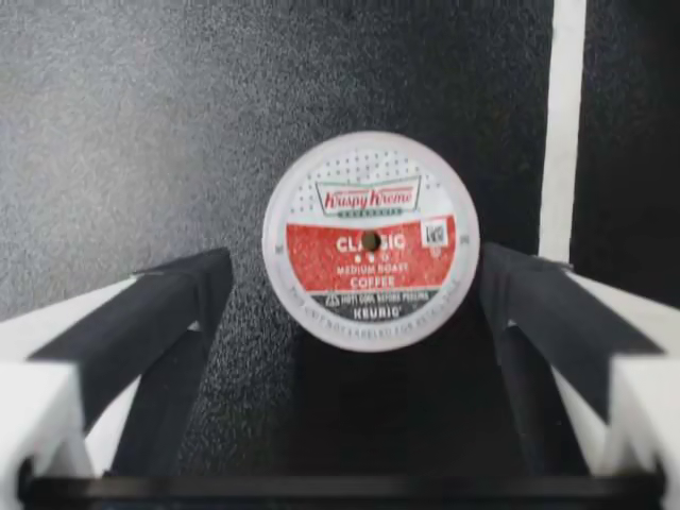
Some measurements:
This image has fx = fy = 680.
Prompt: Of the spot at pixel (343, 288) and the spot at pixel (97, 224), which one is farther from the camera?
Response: spot at pixel (97, 224)

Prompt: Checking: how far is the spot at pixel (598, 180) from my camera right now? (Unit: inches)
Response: 7.5

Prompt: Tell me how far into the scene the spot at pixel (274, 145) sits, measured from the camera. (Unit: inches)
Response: 7.7

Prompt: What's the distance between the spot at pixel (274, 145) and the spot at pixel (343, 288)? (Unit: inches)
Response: 2.3

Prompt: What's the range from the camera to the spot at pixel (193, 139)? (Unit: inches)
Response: 7.8

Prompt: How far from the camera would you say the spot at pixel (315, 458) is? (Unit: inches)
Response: 7.6

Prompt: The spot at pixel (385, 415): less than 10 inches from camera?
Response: Yep

